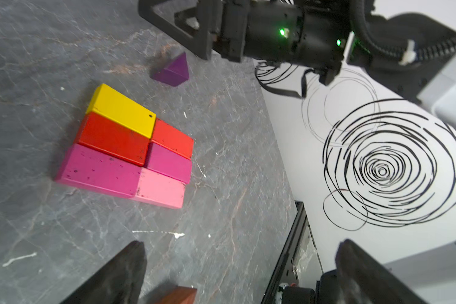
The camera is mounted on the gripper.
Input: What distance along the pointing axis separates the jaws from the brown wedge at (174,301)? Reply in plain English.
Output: The along-axis distance from the fingertips to the brown wedge at (174,301) works out to 4.6 centimetres.
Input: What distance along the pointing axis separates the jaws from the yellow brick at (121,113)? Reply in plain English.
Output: The along-axis distance from the fingertips to the yellow brick at (121,113) works out to 12.9 centimetres.
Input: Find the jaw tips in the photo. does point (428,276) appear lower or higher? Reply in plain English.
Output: Point (428,276) is lower in the photo.
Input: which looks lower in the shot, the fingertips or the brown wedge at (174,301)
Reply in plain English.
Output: In the shot, the brown wedge at (174,301) appears lower than the fingertips.
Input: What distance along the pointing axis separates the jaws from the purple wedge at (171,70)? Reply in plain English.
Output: The along-axis distance from the fingertips to the purple wedge at (171,70) works out to 20.4 centimetres.
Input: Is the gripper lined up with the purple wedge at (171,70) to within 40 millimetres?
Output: No.
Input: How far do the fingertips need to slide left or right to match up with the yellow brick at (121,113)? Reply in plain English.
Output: Measured left/right from the fingertips, the yellow brick at (121,113) sits 11.8 centimetres left.
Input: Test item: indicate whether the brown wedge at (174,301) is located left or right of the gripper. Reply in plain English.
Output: In the photo, the brown wedge at (174,301) is found to the left of the gripper.
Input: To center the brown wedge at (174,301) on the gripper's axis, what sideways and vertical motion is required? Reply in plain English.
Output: To line the gripper up with the brown wedge at (174,301) in its own frame, it should move 6.3 centimetres left and 13.9 centimetres down.
